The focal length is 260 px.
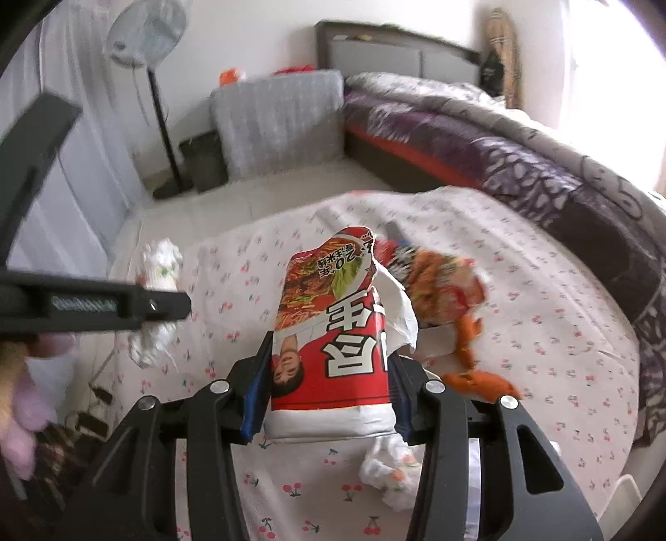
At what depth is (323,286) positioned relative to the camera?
0.352 ft

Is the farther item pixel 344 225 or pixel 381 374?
pixel 344 225

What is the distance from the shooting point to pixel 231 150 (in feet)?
3.58

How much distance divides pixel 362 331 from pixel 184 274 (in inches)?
12.40

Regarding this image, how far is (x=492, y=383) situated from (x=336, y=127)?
134.3cm

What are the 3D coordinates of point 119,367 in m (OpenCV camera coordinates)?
(-0.243, 0.107, 0.212)

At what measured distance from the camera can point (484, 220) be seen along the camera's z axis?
1.195 feet

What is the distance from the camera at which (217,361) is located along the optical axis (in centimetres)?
22.6

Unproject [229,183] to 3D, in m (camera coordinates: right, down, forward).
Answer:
(-0.511, -0.483, 1.215)

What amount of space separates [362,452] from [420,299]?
4.92 inches

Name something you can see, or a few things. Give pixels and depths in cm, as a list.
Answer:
- red instant-noodle packet [328,333]: 9.2 cm

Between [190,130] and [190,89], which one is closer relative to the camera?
[190,89]

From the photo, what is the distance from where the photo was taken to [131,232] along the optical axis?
3.205 ft

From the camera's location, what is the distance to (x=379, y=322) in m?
0.09

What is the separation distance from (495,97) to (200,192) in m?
2.41

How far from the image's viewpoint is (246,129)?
3.436 feet

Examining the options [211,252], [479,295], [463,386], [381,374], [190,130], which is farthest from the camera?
[190,130]

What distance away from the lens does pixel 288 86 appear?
0.97 meters
